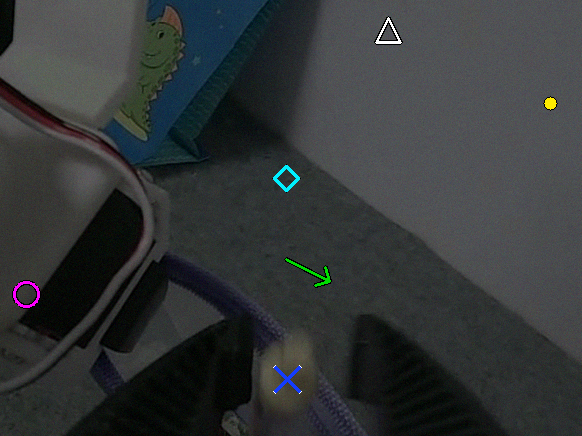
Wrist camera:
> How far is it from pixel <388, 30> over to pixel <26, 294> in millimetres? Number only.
438
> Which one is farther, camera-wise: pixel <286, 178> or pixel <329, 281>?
pixel <286, 178>
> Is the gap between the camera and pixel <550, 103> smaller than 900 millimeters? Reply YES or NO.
YES.
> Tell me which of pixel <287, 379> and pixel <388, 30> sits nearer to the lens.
pixel <287, 379>
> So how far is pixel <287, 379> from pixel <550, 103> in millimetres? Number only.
366
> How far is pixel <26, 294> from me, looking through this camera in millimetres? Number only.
111
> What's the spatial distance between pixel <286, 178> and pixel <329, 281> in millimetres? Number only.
134
